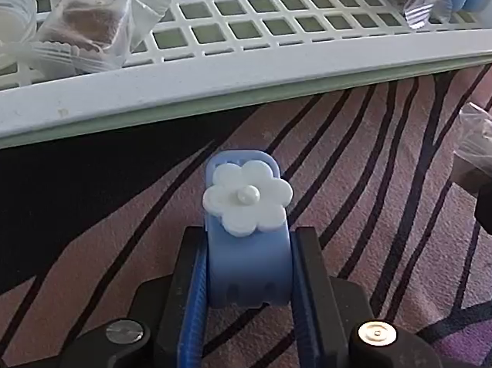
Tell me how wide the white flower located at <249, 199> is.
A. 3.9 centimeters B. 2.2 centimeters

B

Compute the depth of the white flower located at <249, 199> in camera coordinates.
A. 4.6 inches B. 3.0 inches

A

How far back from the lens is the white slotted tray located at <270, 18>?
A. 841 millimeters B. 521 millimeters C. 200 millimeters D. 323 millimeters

C

